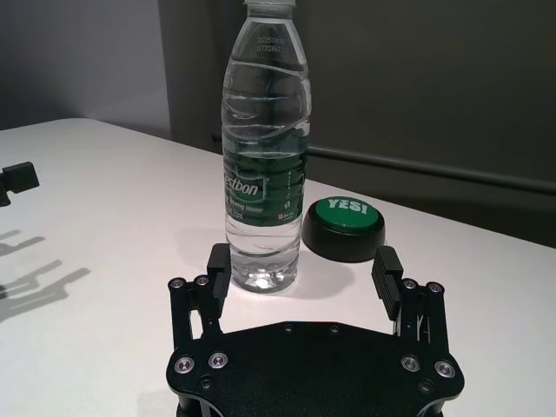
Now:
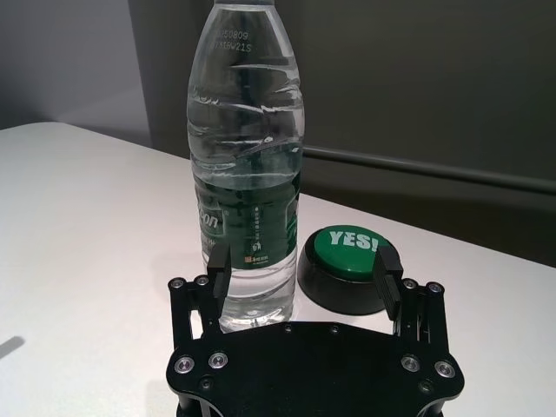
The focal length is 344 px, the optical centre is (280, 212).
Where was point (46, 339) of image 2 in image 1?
[107, 273]
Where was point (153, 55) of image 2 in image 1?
[176, 60]
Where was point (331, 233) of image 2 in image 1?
[329, 200]
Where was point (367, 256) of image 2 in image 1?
[358, 216]
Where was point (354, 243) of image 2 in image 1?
[348, 207]
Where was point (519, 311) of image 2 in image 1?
[479, 262]
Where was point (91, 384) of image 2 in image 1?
[146, 301]
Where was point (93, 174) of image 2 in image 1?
[124, 160]
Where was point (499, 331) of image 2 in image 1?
[461, 274]
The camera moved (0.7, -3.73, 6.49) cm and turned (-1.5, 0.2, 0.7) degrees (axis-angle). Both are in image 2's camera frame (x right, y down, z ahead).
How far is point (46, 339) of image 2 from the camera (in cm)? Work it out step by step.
Same point in image 1: (107, 273)
Lens distortion: small
Without the rotation = (107, 273) rotated by (1.5, -0.2, -0.7) degrees = (107, 266)
Disparity in y = 266 - 339 = -73 px
Pixels from centre = 266 - 212 = 54 px
Depth = (focal length * move down - pixels from centre * move ahead) / disparity = (344 * (-3.73) - 54 * 6.49) / (-73) = (-1283.12 - 350.46) / (-73) = -1633.58 / (-73) = 22.4 cm
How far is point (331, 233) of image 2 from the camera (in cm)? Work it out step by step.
Same point in image 1: (329, 200)
Lens distortion: small
Without the rotation = (329, 200) rotated by (1.5, -0.2, -0.7) degrees = (328, 190)
Disparity in y = 190 - 233 = -43 px
Pixels from centre = 190 - 212 = -22 px
Depth = (focal length * move down - pixels from centre * move ahead) / disparity = (344 * (-3.73) - (-22) * 6.49) / (-43) = (-1283.12 - (-142.78)) / (-43) = -1140.34 / (-43) = 26.5 cm
